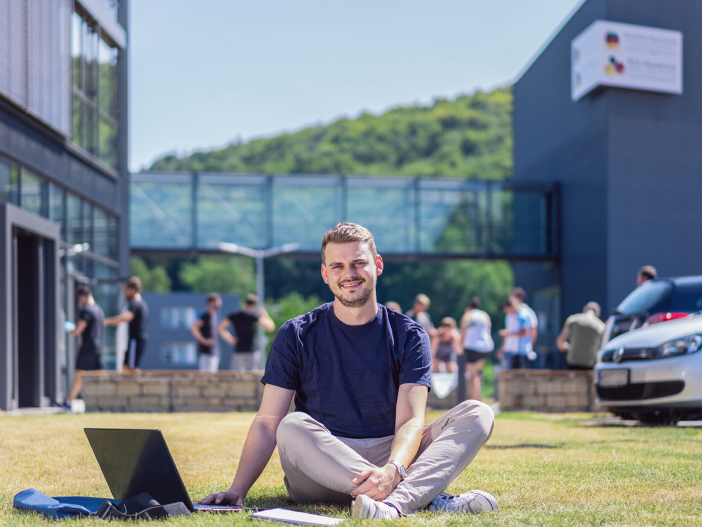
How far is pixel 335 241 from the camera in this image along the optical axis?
4.31 metres

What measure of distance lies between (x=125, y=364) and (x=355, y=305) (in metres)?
12.3

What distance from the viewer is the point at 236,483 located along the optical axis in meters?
4.30

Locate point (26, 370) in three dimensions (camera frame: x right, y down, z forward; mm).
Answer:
(-5262, 1727, 15417)

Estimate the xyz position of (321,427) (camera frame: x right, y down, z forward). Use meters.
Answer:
(-0.13, 0.71, 4.14)

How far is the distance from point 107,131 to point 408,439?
20602 mm

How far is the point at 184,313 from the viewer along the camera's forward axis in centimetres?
7008

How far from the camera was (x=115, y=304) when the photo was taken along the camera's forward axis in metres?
23.6

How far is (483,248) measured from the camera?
3453 centimetres

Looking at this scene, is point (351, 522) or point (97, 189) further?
point (97, 189)

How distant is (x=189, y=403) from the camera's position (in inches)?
576

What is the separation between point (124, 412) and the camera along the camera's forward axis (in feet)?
47.3

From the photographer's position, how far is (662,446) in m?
7.81

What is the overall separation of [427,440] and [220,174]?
30.2 meters

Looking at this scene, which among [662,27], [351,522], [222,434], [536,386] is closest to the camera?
[351,522]

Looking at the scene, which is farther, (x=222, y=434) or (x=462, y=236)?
(x=462, y=236)

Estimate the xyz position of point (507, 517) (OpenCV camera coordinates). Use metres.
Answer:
(0.65, 1.06, 3.94)

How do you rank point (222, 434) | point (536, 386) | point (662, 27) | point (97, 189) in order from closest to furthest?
point (222, 434)
point (536, 386)
point (97, 189)
point (662, 27)

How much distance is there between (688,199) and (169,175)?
1766cm

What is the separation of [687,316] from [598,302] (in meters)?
19.1

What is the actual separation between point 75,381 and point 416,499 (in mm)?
11550

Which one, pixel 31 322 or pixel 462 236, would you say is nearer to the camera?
pixel 31 322

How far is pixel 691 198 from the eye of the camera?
29368 mm
